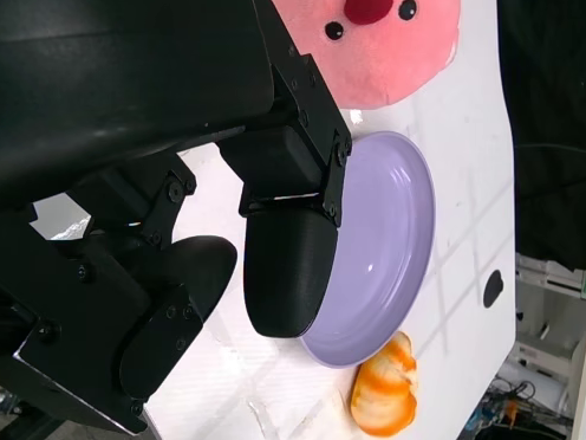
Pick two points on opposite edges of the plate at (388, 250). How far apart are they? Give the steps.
Physical size ≈ 20.6 cm
Opposite edges: (347, 366), (408, 139)
Size in pixels = √((408 − 347)² + (366 − 139)²) = 235 px
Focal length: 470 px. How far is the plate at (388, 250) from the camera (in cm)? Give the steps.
Distance = focal length × physical size ÷ size in pixels = 470 × 20.6 ÷ 235 = 41.2 cm
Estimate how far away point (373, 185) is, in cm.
41.5
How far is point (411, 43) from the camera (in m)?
0.254
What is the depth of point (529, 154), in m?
0.889
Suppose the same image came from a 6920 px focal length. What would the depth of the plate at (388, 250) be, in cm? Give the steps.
Distance = focal length × physical size ÷ size in pixels = 6920 × 20.6 ÷ 235 = 606.6 cm
